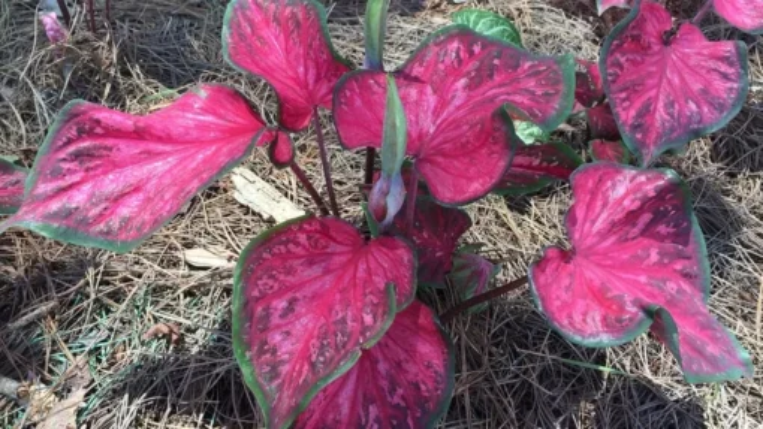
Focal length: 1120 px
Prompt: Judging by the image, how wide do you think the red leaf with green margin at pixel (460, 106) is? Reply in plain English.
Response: It measures about 117 mm.

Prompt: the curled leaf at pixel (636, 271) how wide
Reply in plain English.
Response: 117 mm wide.

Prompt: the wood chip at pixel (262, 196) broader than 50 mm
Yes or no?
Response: no

